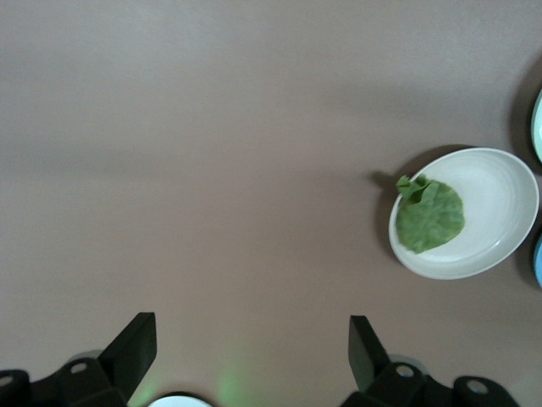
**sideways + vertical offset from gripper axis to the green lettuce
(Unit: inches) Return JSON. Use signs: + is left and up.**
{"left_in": -9.1, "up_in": 0.7}

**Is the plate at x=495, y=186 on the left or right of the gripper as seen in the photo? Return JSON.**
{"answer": "right"}

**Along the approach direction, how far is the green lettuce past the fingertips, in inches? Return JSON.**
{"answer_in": 11.9}

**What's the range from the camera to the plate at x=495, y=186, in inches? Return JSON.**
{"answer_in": 17.7}

